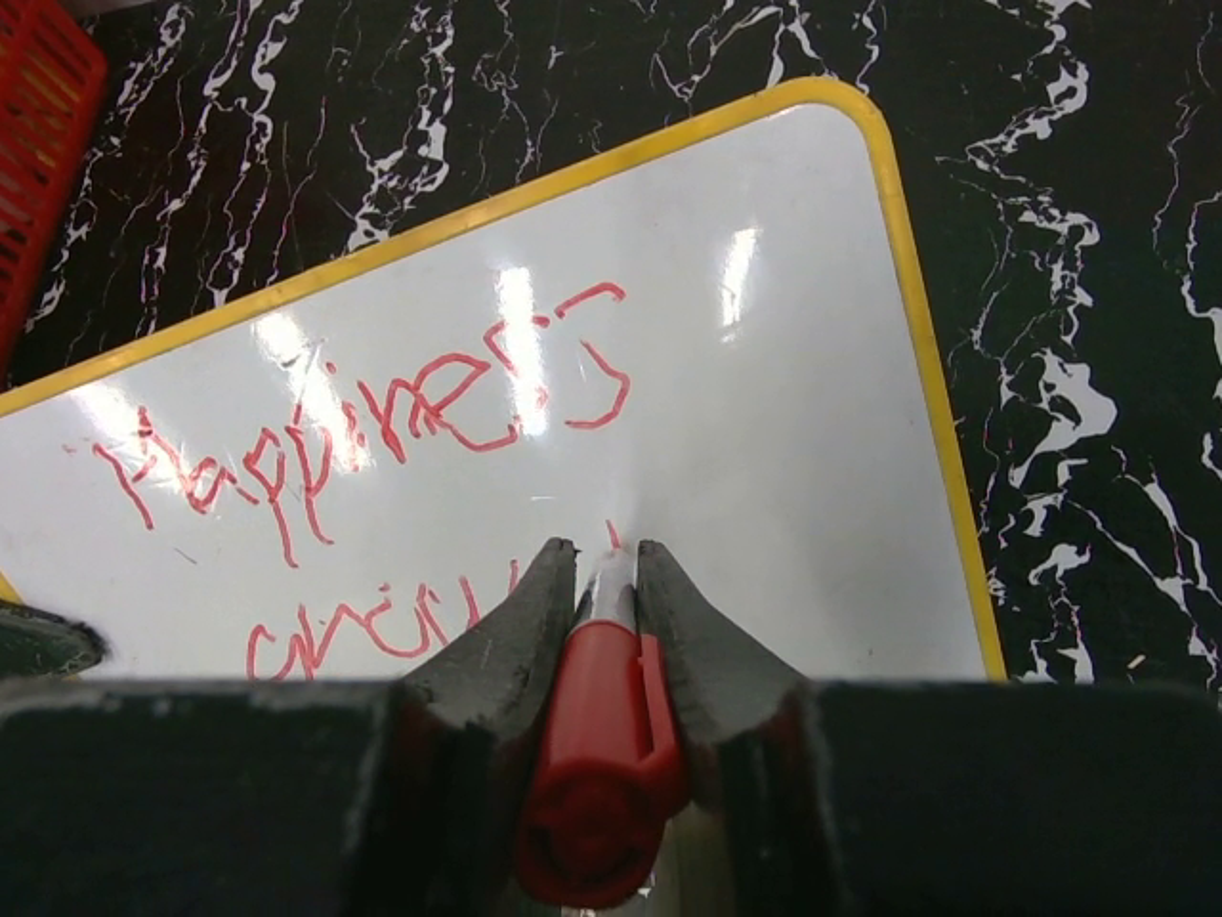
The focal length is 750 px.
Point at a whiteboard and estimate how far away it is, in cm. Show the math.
Location: (669, 342)
Opposite edges: (48, 379), (940, 379)
Size in the image = 940 - 48 = 892 px
True size ≈ 25.2 cm
Depth = focal length * true size / size in the image = 750 * 25.2 / 892 = 21.2 cm
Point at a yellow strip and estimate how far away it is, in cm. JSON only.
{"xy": [791, 94], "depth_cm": 17.6}
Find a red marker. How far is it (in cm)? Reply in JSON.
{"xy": [608, 784], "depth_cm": 6.5}
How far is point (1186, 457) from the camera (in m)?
0.269
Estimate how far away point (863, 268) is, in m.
0.191
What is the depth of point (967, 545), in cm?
22.1
